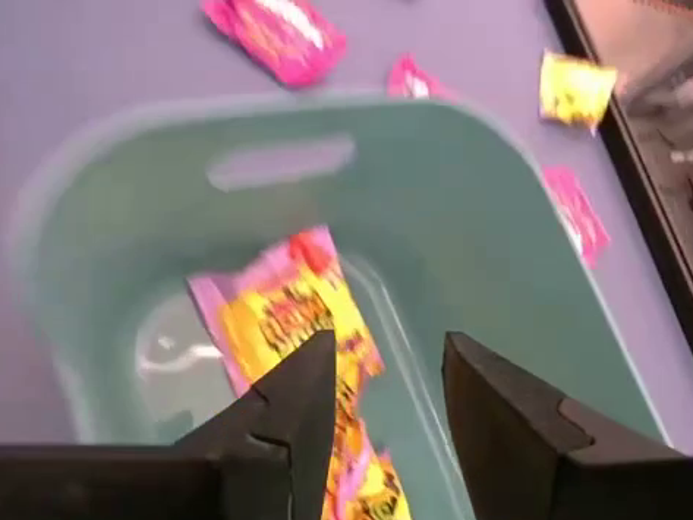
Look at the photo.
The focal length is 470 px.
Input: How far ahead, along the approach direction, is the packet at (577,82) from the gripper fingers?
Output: 35.2cm.
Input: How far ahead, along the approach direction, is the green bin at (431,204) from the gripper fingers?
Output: 12.7cm.
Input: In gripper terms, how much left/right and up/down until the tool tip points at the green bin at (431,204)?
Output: Right 2.8cm / up 0.3cm.
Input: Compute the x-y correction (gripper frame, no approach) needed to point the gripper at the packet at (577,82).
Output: Right 19.1cm / up 6.1cm.
